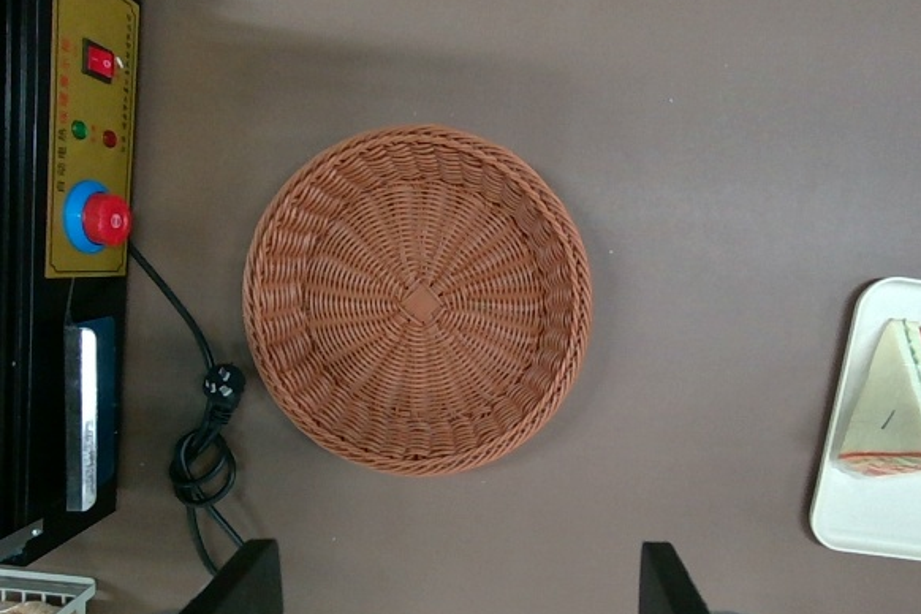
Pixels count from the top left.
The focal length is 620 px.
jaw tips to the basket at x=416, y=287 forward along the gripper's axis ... 0.400 m
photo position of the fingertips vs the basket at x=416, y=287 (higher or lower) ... lower
